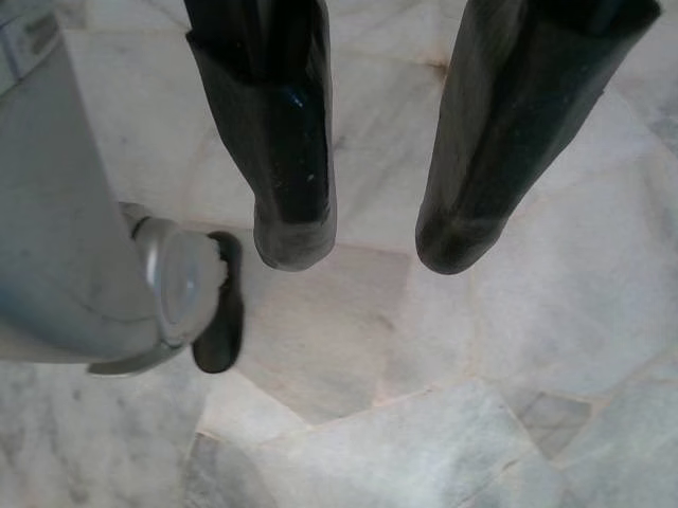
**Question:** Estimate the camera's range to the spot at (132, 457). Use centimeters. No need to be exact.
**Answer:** Roughly 56 cm

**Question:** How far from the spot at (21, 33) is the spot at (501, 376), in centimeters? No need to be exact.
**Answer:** Roughly 62 cm

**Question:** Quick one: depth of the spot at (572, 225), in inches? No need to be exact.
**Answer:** Roughly 25 in

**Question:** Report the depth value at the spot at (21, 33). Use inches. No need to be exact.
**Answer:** Roughly 5 in

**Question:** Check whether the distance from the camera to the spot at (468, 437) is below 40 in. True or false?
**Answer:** True

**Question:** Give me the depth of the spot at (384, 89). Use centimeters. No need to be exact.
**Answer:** Roughly 64 cm

